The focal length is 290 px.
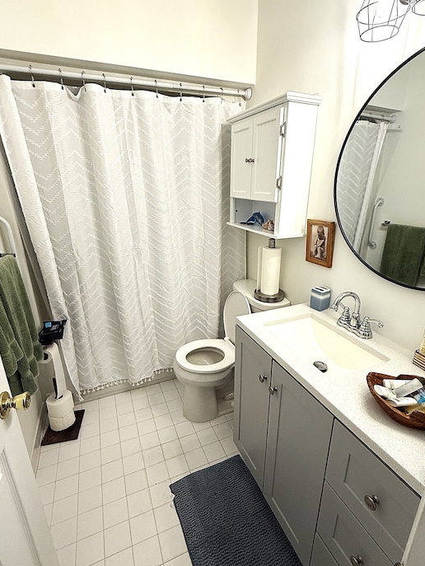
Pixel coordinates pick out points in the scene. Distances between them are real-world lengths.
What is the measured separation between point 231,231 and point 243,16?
50.6 inches

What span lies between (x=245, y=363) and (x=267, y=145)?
1103 millimetres

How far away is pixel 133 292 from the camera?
1947mm

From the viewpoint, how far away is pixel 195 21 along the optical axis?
63.5 inches

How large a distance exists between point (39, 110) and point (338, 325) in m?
1.88

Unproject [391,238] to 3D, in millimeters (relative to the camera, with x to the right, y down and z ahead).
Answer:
(712, -178, 1130)

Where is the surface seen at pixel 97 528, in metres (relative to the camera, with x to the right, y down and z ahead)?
(-0.54, 1.15, 1.37)

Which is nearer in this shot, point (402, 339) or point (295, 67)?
point (402, 339)

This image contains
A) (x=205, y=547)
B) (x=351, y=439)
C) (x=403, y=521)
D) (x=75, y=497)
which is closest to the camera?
(x=403, y=521)

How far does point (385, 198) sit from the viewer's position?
44.6 inches

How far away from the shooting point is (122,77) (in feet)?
5.39

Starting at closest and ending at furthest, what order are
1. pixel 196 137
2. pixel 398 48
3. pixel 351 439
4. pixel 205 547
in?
pixel 351 439, pixel 398 48, pixel 205 547, pixel 196 137

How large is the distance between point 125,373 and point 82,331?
478mm

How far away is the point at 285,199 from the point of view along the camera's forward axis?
1469mm

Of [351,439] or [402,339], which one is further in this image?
[402,339]

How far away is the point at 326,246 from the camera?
1435 mm

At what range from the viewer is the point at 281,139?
136cm

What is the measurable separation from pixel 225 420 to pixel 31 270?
1.58 m

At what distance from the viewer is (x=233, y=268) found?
2.22 metres

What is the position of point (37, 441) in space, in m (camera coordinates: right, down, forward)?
(-1.06, 0.96, 1.78)

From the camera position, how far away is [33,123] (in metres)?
1.55

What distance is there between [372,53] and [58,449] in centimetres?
257

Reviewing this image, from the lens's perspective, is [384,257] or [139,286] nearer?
[384,257]
